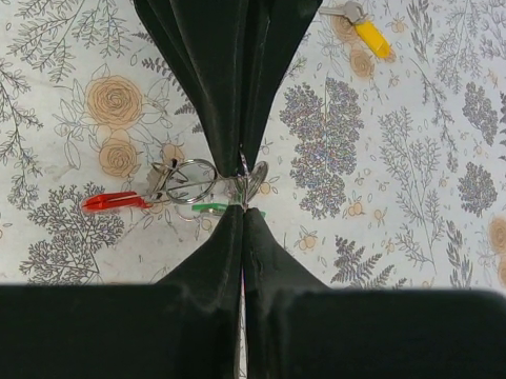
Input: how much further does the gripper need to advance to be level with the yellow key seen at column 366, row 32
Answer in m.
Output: It's 0.277 m.
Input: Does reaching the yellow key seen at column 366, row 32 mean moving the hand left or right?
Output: For the yellow key seen at column 366, row 32, it's right.
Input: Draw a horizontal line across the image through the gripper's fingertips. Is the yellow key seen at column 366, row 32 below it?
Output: No.
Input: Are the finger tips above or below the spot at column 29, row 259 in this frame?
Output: The finger tips appear above the spot at column 29, row 259 in the frame.
